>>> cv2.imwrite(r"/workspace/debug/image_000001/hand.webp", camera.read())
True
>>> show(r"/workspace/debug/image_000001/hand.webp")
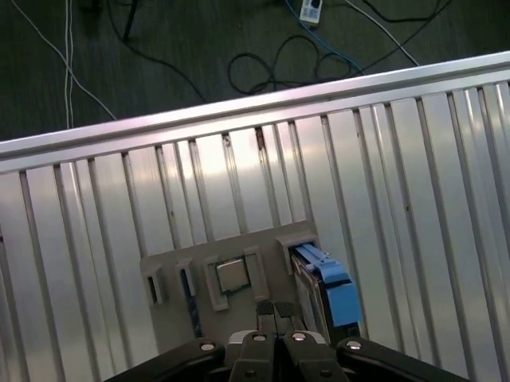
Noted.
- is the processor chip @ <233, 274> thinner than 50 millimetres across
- Yes
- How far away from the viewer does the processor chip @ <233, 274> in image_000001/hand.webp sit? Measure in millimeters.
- 354 millimetres
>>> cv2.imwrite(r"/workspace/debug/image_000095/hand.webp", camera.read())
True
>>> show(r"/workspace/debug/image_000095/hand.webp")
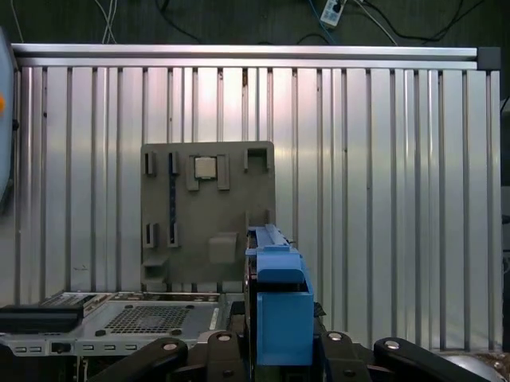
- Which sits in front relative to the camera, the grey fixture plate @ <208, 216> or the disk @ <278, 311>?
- The disk
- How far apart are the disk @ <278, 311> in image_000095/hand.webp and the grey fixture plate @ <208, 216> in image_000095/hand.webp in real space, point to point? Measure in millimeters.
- 387 millimetres
